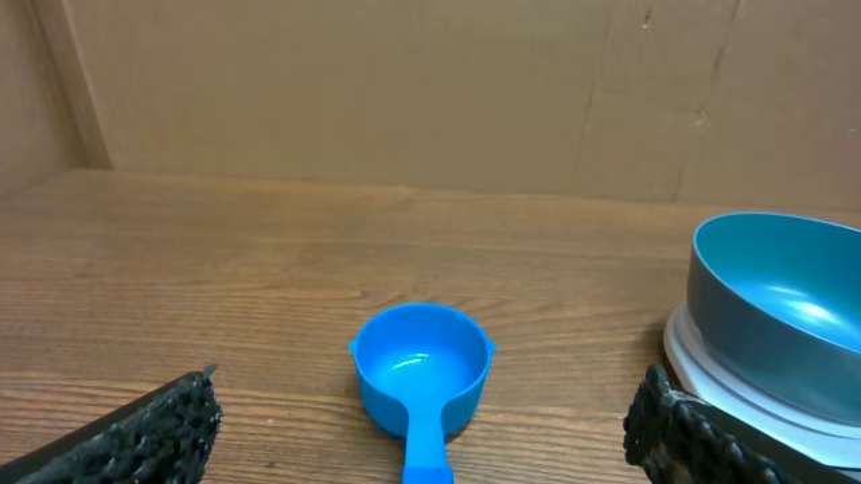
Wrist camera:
The scale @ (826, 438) — how far ahead of the fingertips along the approach axis? Roughly is fine.
11 cm in the pointing direction.
Say whether the scale is left of the gripper.
No.
Can you tell me the distance from the gripper's fingers to the small blue scoop @ (423, 348)? Roughly is fine.
My estimate: 23 cm.
What's the image-vertical offset of the scale from the gripper's line in the wrist camera? Roughly is fine.
Nudge it 15 cm down.
